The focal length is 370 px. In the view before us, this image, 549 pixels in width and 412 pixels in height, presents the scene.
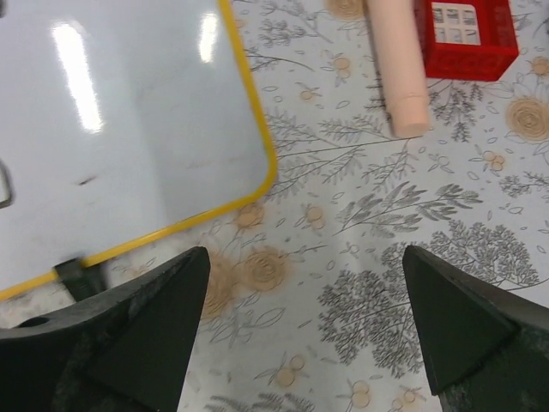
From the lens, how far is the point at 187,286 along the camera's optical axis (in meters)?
0.127

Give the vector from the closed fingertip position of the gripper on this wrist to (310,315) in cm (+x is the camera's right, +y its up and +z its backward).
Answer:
(1.1, -5.0, -8.8)

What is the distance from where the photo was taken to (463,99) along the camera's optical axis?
0.285 meters

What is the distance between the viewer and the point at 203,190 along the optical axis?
0.751ft

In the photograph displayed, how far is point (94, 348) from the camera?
0.075 metres

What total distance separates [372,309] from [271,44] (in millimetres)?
222

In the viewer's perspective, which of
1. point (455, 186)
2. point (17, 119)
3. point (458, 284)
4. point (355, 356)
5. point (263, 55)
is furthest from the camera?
point (263, 55)

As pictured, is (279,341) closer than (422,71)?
Yes

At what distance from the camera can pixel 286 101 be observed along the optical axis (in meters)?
0.288

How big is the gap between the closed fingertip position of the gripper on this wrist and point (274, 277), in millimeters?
102

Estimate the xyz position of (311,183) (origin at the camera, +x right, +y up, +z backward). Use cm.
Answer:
(2.7, 1.6, -26.6)

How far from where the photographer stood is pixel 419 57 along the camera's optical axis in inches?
10.45

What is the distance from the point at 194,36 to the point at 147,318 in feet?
0.491

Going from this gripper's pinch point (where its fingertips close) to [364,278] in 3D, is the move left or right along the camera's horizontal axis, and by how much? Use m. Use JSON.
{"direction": "right", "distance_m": 0.047}

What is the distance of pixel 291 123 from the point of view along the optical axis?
28.2 centimetres

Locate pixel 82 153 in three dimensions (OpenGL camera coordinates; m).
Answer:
(-0.100, 0.028, -0.204)

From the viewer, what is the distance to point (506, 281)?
239mm

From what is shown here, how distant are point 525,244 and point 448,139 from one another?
9.4 centimetres

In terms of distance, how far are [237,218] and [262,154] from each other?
0.053 metres

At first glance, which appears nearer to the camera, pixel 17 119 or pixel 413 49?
pixel 17 119

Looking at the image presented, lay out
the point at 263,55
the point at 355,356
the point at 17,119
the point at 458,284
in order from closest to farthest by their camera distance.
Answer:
the point at 458,284, the point at 17,119, the point at 355,356, the point at 263,55

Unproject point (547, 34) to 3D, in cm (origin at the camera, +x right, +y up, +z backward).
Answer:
(23.9, 15.0, -30.3)

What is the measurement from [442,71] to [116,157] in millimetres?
244

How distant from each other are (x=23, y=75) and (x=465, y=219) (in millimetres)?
272

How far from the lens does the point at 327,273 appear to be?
0.245 m

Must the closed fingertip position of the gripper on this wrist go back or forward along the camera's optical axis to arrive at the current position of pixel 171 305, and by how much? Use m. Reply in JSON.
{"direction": "back", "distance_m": 0.037}
